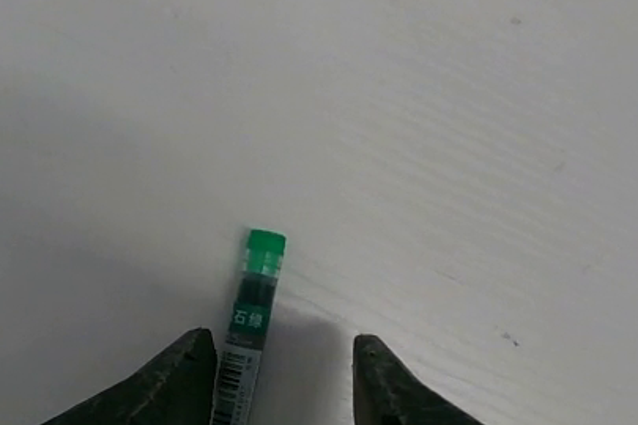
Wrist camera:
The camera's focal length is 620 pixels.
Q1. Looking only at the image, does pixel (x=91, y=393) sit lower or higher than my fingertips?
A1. lower

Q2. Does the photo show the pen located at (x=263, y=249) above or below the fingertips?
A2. above

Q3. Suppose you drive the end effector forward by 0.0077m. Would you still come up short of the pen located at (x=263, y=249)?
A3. yes

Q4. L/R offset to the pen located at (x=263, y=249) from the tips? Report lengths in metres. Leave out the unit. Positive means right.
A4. -0.004

